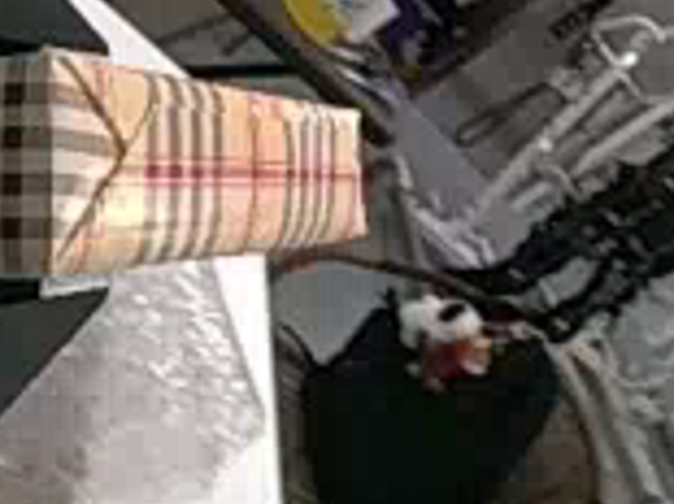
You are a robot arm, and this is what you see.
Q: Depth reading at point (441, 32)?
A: 5.01 m.
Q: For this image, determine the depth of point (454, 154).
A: 4.70 m.
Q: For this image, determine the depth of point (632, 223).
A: 3.09 m.
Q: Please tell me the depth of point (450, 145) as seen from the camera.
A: 4.71 m.
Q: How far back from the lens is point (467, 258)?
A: 3.64 m.
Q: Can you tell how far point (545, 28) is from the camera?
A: 4.62 m.
